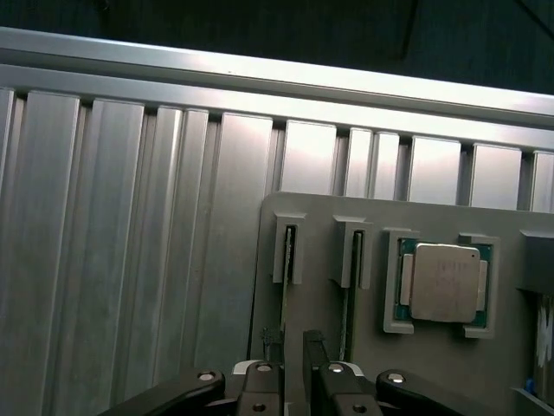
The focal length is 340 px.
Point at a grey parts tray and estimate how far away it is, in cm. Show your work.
Pixel: (330, 270)
Endpoints: (255, 294), (532, 315)
Size in pixels = √((532 − 255)² + (315 − 294)²) = 278 px
Actual size ≈ 16.8 cm
Depth = focal length × actual size ÷ size in pixels = 340 × 16.8 ÷ 278 = 20.5 cm
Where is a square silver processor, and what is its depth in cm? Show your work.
Pixel: (445, 281)
Endpoints: (442, 322), (448, 245)
Size in pixels = √((448 − 442)² + (322 − 245)²) = 77 px
Actual size ≈ 4.3 cm
Depth = focal length × actual size ÷ size in pixels = 340 × 4.3 ÷ 77 = 19.0 cm
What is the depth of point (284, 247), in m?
0.181
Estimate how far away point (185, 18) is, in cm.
106.4
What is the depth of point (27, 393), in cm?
20.0
